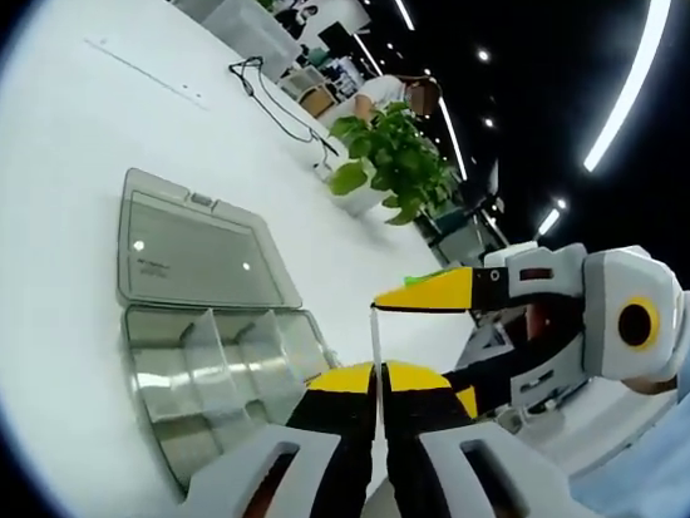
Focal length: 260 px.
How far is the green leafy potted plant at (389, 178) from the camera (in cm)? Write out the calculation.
Real size ≈ 29.6 cm
Endpoints: (346, 116), (416, 215)
Size in the image = sqrt((416 - 346)^2 + (215 - 116)^2) = 121 px
Depth = focal length * real size / size in the image = 260 * 29.6 / 121 = 63.6 cm
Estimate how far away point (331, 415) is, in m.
0.065
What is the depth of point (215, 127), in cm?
32.9
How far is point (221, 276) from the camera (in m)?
0.180
